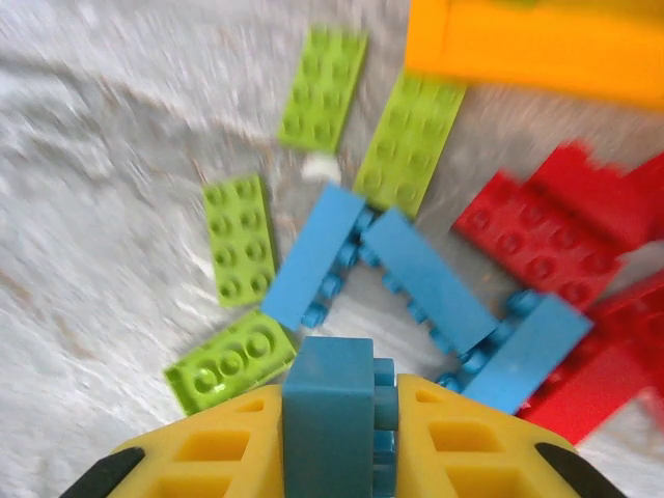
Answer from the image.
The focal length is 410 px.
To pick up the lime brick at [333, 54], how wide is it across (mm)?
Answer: approx. 31 millimeters
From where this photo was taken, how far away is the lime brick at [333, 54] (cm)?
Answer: approx. 20.4 centimeters
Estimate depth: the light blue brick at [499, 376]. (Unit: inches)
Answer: approx. 6.1 inches
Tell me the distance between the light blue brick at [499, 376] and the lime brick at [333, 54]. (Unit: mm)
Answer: approx. 168 millimeters
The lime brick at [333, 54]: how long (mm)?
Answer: approx. 64 millimeters
